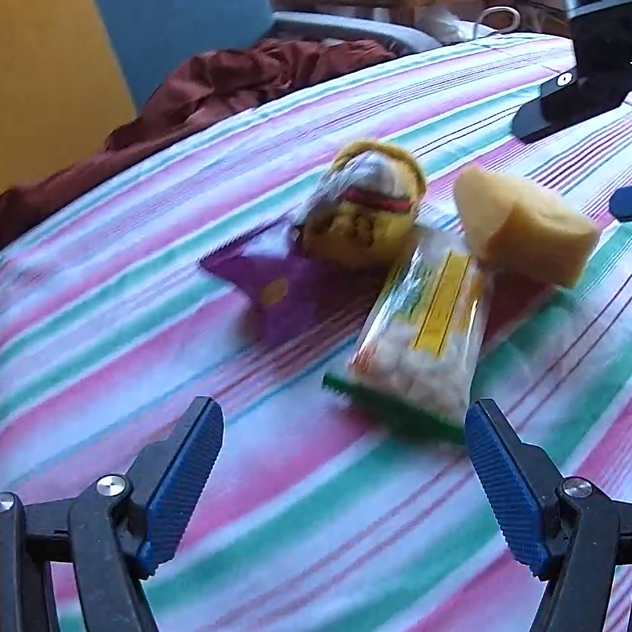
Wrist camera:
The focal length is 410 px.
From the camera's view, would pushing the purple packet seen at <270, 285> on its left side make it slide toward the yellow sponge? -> yes
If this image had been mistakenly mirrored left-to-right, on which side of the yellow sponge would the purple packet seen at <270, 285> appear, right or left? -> right
